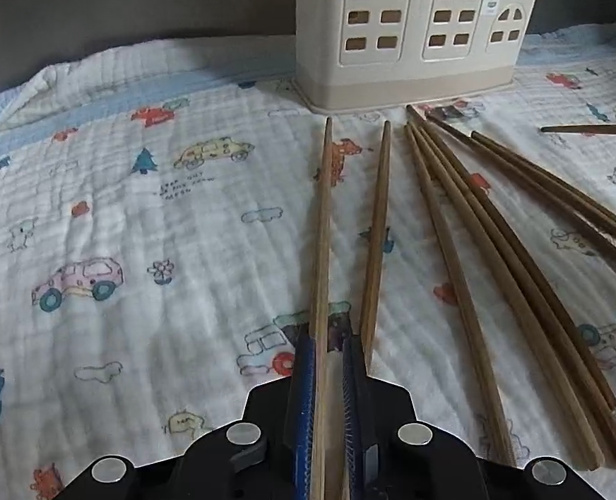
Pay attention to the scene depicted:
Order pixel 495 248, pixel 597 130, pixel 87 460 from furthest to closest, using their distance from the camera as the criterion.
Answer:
pixel 597 130 > pixel 495 248 > pixel 87 460

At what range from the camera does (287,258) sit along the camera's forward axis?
20.8 centimetres

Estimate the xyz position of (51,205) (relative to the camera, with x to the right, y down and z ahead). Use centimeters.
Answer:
(-15.6, -2.6, 23.1)

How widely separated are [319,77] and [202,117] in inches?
3.34

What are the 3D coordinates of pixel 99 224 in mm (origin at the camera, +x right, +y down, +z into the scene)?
(-115, -14, 221)

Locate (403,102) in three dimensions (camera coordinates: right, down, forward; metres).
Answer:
(0.069, -0.108, 0.300)

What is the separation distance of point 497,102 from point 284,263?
229 millimetres

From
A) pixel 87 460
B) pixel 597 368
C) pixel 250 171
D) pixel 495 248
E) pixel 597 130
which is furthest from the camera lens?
pixel 597 130

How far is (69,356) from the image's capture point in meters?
0.169

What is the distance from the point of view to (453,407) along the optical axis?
160mm

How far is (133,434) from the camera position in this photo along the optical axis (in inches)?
5.88

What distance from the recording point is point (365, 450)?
0.069m

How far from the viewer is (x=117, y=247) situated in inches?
8.28

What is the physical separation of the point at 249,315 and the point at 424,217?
10.7cm

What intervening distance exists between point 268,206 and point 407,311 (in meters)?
0.091

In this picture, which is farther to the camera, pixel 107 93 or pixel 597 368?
pixel 107 93

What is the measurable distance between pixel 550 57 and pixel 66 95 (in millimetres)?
477

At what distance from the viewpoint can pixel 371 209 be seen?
0.754 ft

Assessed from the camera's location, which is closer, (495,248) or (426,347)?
(426,347)

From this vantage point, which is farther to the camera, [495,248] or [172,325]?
[495,248]

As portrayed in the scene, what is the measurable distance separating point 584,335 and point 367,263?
0.114 metres

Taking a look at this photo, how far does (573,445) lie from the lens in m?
0.143

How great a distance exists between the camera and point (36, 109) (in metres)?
0.289
